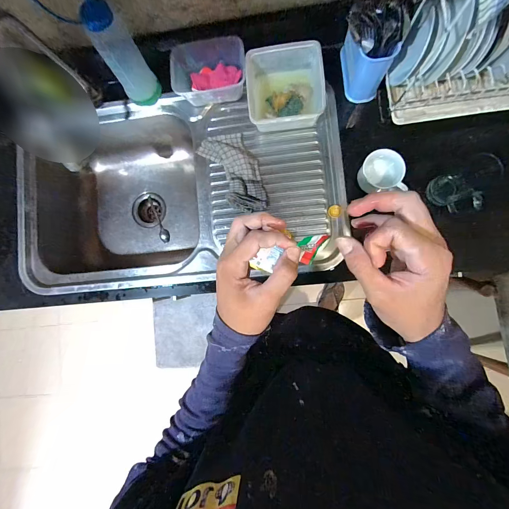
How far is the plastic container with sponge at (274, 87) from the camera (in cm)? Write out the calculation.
Edges: (285, 43), (285, 130)
Actual size ~ 20.5 cm
Size in the image = 130 - 43 = 87 px
Focal length ~ 270 px
Depth = focal length * actual size / size in the image = 270 * 20.5 / 87 = 63.6 cm
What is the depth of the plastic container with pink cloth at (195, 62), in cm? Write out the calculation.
Edges: (169, 71), (243, 71)
Actual size ~ 18.2 cm
Size in the image = 243 - 169 = 74 px
Depth = focal length * actual size / size in the image = 270 * 18.2 / 74 = 66.4 cm
